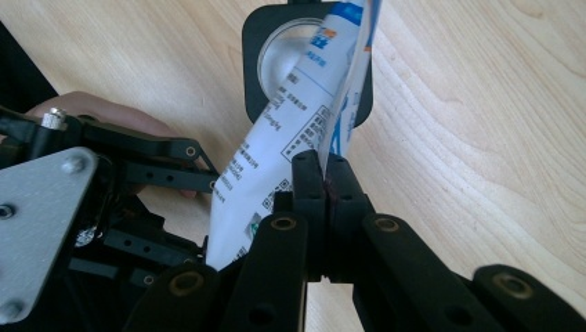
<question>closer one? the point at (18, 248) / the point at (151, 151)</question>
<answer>point at (18, 248)</answer>
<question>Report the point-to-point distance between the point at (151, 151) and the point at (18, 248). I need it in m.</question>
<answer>0.07</answer>
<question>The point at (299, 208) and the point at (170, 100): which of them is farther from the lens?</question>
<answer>point at (170, 100)</answer>
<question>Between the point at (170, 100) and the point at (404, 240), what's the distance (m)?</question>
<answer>0.24</answer>
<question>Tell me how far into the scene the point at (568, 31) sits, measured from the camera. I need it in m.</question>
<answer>0.25</answer>
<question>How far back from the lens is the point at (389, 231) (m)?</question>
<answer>0.07</answer>
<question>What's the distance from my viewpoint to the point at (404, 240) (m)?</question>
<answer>0.07</answer>
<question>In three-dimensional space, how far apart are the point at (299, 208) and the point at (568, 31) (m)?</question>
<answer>0.31</answer>
